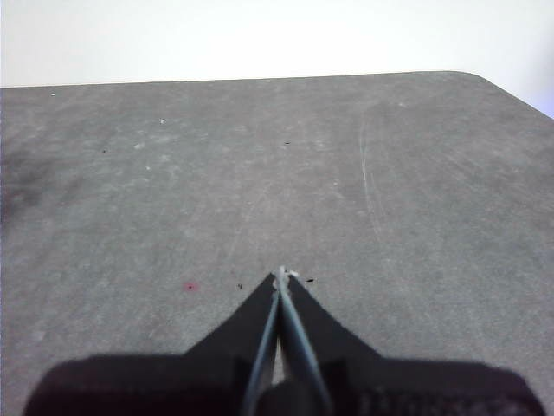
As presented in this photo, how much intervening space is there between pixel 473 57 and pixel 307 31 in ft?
1.031

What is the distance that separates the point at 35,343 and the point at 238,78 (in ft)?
1.912

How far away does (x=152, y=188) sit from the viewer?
0.409 metres

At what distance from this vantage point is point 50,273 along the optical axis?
0.304 metres

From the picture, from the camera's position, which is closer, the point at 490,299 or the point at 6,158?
the point at 490,299

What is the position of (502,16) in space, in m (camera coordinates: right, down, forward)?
(0.384, -0.335, 0.687)

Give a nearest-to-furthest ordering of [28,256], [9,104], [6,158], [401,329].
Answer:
1. [401,329]
2. [28,256]
3. [6,158]
4. [9,104]

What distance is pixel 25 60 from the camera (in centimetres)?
67.9

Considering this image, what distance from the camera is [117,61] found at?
69.1 centimetres

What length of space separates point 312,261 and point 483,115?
403mm

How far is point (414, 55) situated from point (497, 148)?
322 millimetres

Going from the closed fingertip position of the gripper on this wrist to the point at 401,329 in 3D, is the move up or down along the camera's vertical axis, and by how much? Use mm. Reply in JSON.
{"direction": "down", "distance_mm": 55}

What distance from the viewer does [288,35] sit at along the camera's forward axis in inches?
27.00

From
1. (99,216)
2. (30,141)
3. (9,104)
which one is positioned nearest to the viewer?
(99,216)

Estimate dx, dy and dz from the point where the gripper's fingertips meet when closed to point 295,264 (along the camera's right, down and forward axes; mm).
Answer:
(9, 20, 177)

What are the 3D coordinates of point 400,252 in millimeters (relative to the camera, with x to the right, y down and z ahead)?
(96, 38, 321)

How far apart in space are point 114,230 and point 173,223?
0.051 metres

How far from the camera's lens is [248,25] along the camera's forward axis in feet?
2.205

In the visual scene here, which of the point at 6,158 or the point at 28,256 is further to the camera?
the point at 6,158

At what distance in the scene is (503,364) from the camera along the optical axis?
0.777 ft

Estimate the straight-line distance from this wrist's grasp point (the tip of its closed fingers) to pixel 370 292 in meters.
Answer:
0.169

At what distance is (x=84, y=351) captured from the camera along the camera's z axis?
247 mm

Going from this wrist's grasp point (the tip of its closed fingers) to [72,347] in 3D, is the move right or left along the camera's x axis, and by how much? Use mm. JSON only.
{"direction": "left", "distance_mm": 134}

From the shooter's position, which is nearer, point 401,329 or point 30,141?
point 401,329

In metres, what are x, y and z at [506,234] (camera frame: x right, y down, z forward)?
(0.192, 0.024, 0.339)

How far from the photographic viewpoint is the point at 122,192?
40.1 cm

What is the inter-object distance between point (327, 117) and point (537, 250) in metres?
0.332
